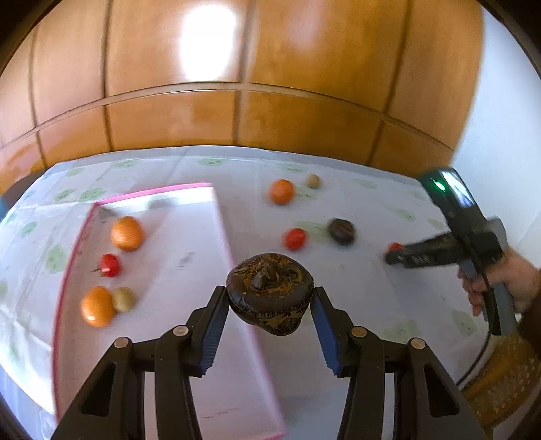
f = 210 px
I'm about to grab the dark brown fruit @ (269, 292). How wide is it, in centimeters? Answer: 4.5
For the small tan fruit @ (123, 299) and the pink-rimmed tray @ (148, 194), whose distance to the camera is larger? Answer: pink-rimmed tray
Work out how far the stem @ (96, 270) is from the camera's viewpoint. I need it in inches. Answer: 6.9
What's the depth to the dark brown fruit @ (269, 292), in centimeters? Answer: 9.9
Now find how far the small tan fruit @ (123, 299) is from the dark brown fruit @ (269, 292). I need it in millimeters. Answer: 140
